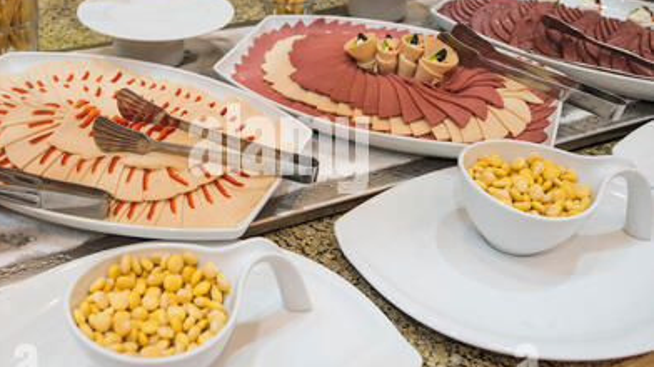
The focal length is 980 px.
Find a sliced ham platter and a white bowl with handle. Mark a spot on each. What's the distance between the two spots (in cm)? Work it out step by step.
Sliced ham platter: pixel (384, 84), depth ≈ 115.0 cm
White bowl with handle: pixel (211, 349), depth ≈ 79.8 cm
Gap across the image ≈ 30.4 cm
Depth gap = 115.0 - 79.8 = 35.2 cm
Distance = √(gap across the image² + depth gap²) = √(30.4² + 35.2²) = 46.5 cm
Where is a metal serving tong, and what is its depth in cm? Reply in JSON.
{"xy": [199, 152], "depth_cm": 102.1}
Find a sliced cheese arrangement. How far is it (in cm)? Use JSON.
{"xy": [69, 149], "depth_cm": 101.3}
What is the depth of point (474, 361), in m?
0.90
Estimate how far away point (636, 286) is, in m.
0.96
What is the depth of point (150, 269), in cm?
85.6
